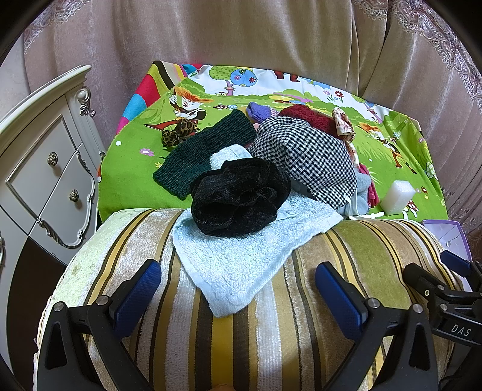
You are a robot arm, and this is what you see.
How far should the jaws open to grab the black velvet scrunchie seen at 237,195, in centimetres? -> About 5.1 centimetres, judging by the image.
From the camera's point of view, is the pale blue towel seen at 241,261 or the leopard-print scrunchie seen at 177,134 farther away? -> The leopard-print scrunchie, by depth.
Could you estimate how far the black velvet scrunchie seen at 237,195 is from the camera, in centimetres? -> That's 10.9 centimetres.
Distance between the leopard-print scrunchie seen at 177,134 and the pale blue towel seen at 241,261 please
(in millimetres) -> It comes to 231 millimetres.
